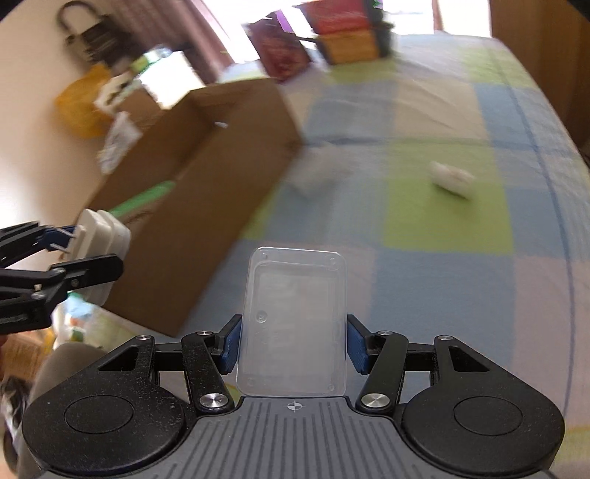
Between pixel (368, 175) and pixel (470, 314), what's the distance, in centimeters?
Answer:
20.8 centimeters
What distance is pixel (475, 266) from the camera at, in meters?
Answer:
0.234 meters
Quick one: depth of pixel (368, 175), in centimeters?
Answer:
33.5 centimeters
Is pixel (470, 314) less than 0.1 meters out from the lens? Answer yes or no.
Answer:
no
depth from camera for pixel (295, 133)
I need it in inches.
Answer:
14.7 inches
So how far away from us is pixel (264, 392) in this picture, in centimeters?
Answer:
11.6 centimeters
